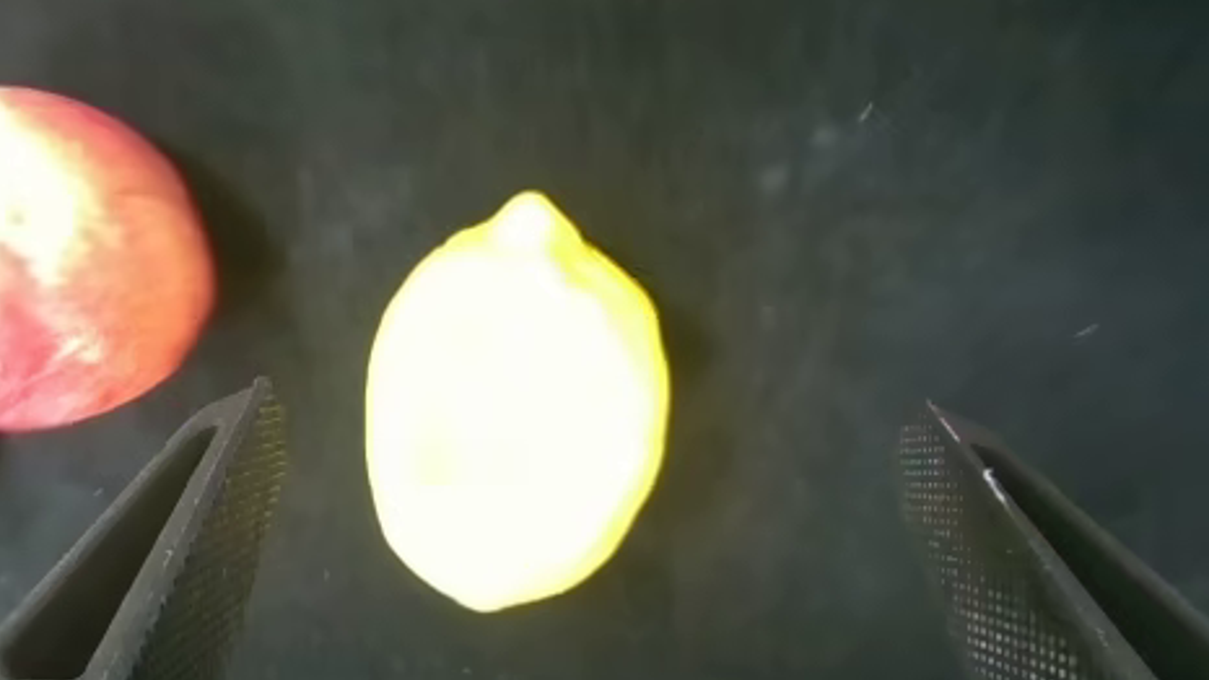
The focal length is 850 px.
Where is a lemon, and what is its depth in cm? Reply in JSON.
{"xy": [517, 400], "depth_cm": 15.3}
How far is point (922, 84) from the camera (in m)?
0.172
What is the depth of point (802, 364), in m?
0.196
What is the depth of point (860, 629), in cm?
21.8
